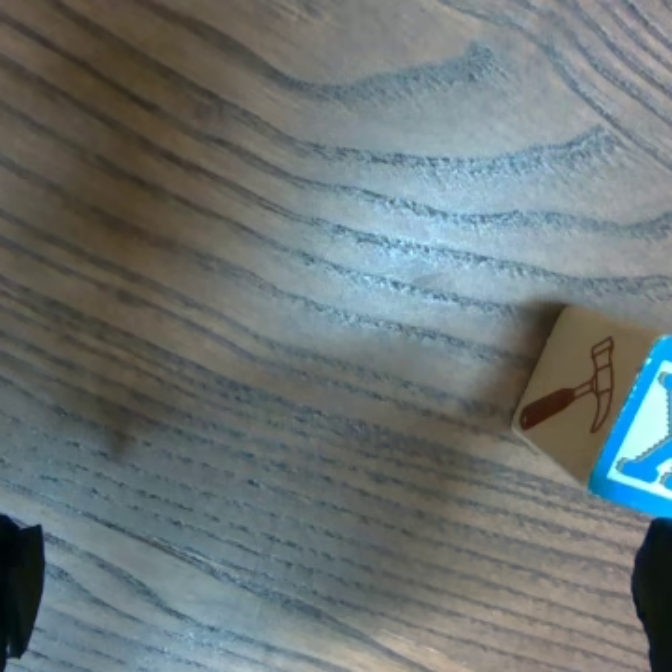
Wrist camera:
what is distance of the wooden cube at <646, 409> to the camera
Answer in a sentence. From the lens, the wooden cube at <646, 409> is about 104 millimeters away.
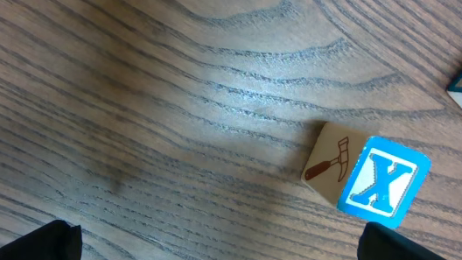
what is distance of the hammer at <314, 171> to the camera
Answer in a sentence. From the lens, the hammer at <314, 171> is about 125 millimeters away.
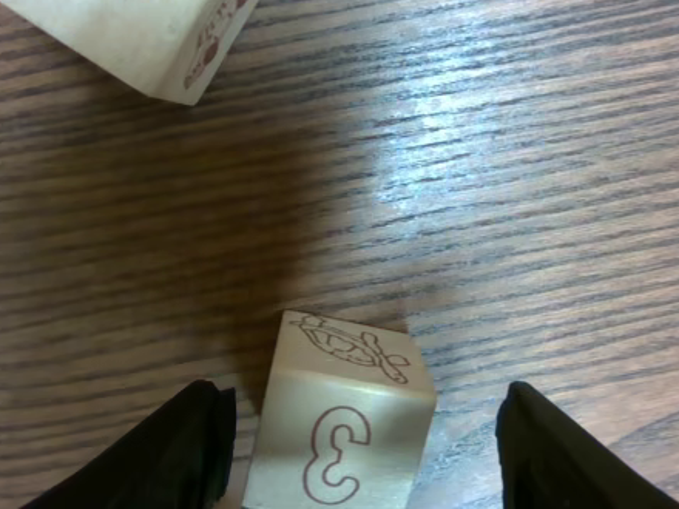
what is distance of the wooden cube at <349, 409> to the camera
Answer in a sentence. From the lens, the wooden cube at <349, 409> is about 87 millimeters away.
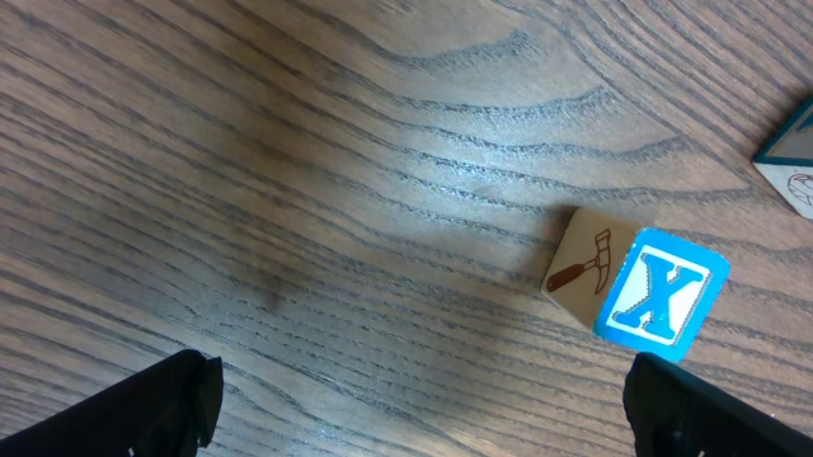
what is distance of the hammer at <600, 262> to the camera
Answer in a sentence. From the lens, the hammer at <600, 262> is about 111 millimeters away.
